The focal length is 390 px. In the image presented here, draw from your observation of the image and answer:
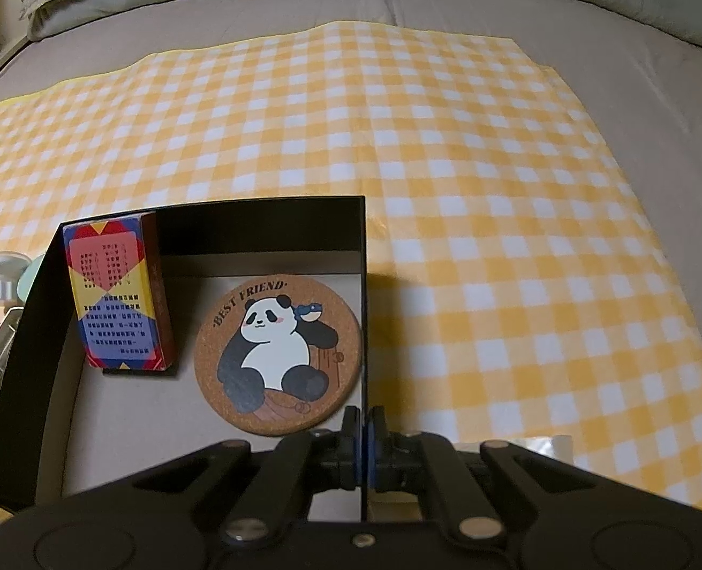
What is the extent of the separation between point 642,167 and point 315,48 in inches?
15.32

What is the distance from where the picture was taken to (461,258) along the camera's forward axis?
26.0 centimetres

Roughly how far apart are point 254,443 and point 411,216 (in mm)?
183

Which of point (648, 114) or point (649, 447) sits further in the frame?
point (648, 114)

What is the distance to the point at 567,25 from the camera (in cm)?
52.2

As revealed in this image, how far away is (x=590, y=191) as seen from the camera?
0.301 metres

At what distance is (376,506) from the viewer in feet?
0.533

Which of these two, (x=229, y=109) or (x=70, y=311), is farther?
(x=229, y=109)

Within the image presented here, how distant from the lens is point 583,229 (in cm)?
27.6

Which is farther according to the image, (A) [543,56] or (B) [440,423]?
(A) [543,56]

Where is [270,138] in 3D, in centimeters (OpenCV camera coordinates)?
(-7.2, -13.0, 33.2)

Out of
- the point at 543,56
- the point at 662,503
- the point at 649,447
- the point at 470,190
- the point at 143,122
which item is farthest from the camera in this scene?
the point at 543,56

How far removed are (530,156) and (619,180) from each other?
0.098 meters

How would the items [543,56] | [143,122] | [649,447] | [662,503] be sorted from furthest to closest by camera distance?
1. [543,56]
2. [143,122]
3. [649,447]
4. [662,503]

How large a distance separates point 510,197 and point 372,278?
0.134 m

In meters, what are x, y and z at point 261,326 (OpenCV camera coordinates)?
(-0.052, 0.023, 0.225)

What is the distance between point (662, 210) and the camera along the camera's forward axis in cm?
29.5

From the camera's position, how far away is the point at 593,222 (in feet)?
0.921

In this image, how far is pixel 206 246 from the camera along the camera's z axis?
0.703ft

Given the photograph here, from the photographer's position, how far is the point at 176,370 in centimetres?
22.0

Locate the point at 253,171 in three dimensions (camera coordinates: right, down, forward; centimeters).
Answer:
(-8.0, -9.3, 31.0)

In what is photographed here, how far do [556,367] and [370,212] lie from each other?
164 millimetres

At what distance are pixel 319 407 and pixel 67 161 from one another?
1.290 ft
